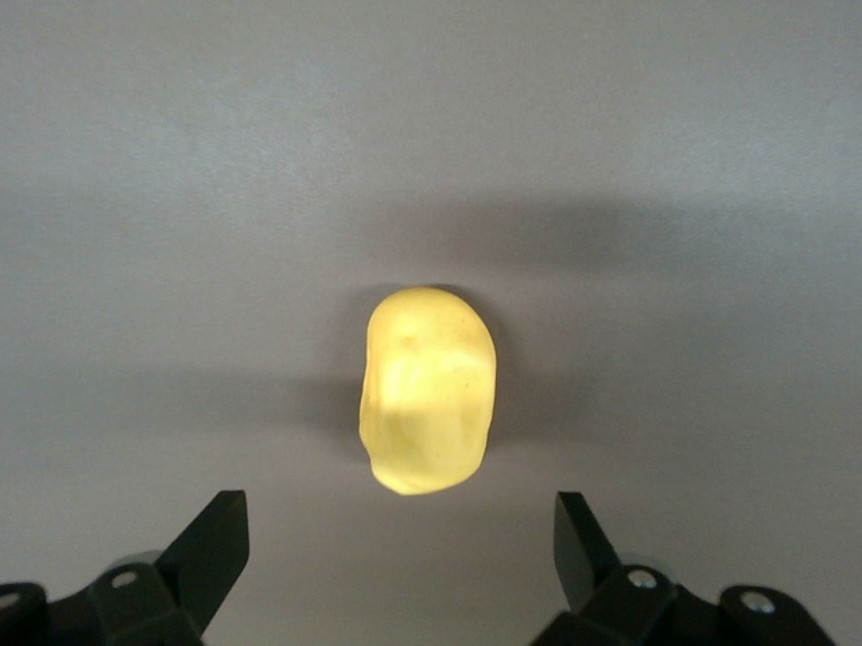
Question: How far should the hand move laterally to line up with the potato?
Answer: right 0.7 cm

Question: In the end effector's frame, what's the up/down move from the current aim to the potato?
A. down 3.4 cm
B. up 3.4 cm
Answer: B. up 3.4 cm

Question: In the direction the gripper is pointing, how far off is the potato?
A. 4.6 cm
B. 17.3 cm
C. 8.9 cm
Answer: A. 4.6 cm

